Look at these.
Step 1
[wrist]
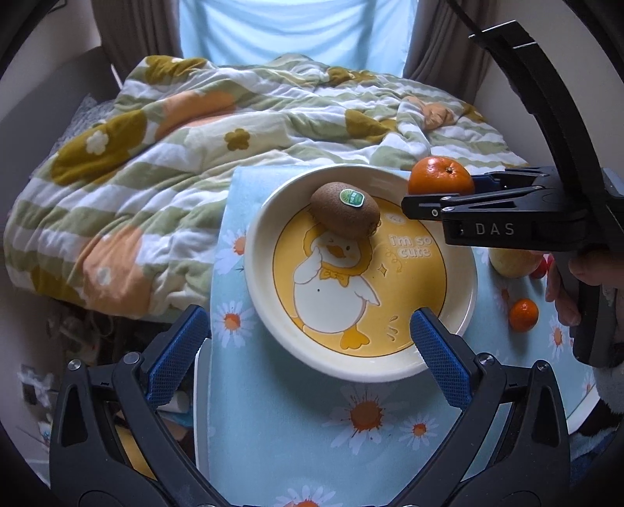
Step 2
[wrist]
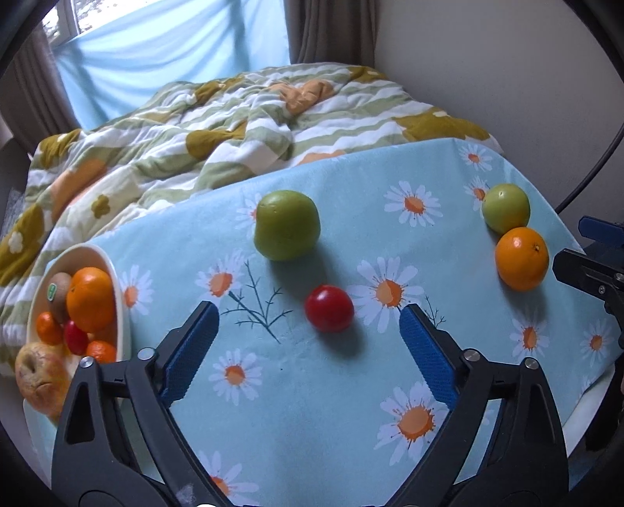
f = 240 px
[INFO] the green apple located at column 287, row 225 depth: 16 centimetres
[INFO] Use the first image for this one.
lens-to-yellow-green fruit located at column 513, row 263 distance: 18 centimetres
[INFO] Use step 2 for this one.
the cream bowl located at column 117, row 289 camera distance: 14 centimetres
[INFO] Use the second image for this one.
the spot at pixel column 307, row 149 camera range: 55 centimetres
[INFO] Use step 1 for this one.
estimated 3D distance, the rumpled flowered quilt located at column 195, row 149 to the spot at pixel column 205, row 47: 101 centimetres
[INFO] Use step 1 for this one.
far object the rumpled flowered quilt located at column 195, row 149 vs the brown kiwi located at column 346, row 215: the rumpled flowered quilt
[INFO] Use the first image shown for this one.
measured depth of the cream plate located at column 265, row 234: 20 centimetres
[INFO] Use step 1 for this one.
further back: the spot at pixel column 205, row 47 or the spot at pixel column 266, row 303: the spot at pixel column 205, row 47
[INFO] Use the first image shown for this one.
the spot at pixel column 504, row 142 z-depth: 68 centimetres
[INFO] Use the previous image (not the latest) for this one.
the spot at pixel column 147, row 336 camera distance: 57 centimetres
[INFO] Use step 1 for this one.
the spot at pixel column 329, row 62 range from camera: 112 centimetres
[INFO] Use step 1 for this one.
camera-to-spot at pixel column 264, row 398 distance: 15 centimetres
